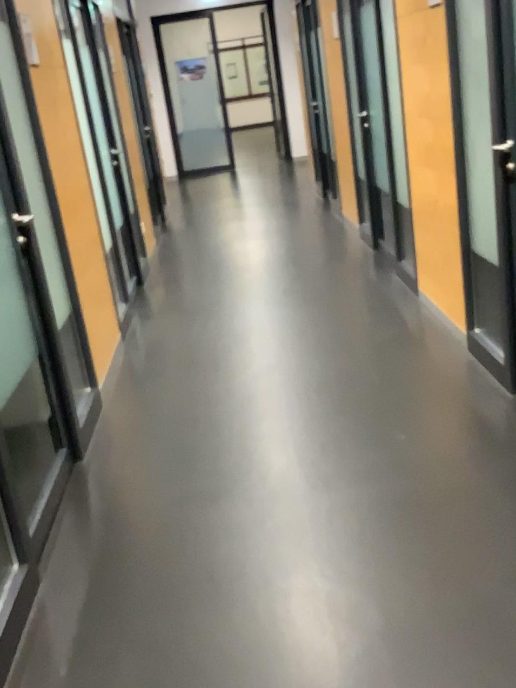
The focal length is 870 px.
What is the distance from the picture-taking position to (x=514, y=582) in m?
2.37

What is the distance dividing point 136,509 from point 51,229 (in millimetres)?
1287

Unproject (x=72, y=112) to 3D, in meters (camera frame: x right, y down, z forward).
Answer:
(-0.89, -1.11, 4.17)

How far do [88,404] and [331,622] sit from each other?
2115mm

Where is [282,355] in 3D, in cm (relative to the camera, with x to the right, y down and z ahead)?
(13, 6, 448)

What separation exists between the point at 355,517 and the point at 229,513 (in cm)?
44

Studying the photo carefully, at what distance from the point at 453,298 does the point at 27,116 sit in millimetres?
2259

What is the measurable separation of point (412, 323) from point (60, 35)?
2.31 metres

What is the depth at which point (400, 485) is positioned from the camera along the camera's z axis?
3.00 meters

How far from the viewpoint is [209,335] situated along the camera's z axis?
4952 mm

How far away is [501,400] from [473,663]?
168 cm

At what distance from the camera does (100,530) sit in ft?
9.83

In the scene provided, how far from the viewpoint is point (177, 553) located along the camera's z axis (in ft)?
9.06

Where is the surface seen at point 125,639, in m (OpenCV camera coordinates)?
(-0.36, 0.80, 2.36)

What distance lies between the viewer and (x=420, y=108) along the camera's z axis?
4.53 metres

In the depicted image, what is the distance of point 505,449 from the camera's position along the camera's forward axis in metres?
3.16

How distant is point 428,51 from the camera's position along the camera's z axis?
170 inches

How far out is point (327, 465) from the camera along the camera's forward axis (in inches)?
127
